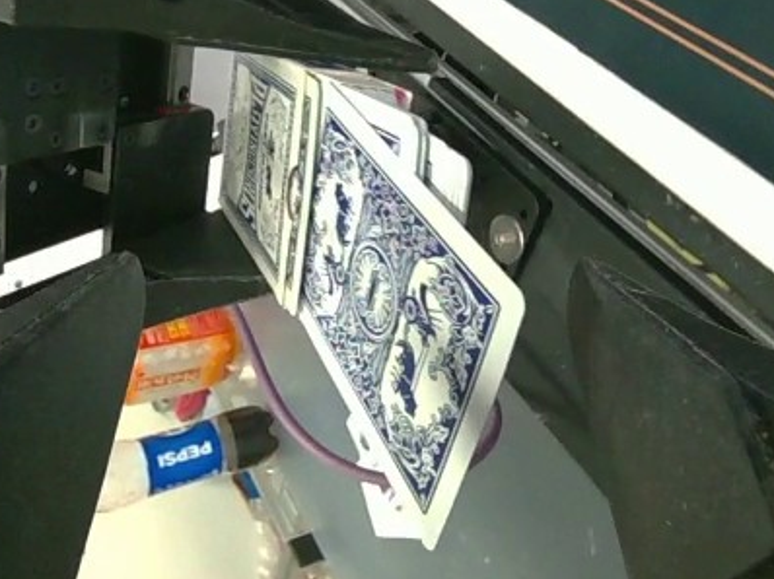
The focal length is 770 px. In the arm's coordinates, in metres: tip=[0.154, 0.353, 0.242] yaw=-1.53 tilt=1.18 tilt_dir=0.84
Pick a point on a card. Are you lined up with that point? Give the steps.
Card: at (411, 315)
Where the gripper would land if lowered vertically: (406, 264)
Offset right in the picture ≈ 0.003 m
Offset up in the picture ≈ -0.010 m
Picture right, in the arm's axes = (cos(yaw), sin(yaw)) = (cos(-1.53), sin(-1.53)) = (0.041, -0.999)
Picture up, in the arm's axes = (-sin(yaw), cos(yaw)) = (0.999, 0.041)
Move = offset right * picture right + offset up * picture up = 0.003 * (0.041, -0.999) + (-0.010) * (0.999, 0.041) = (-0.010, -0.003) m
Target = tip + move = (0.154, 0.353) + (-0.010, -0.003) = (0.144, 0.350) m
Distance to move = sqrt((-0.010)^2 + (-0.003)^2) = 0.010 m
Lined up (within 0.02 m)? 0.010 < 0.02, so yes
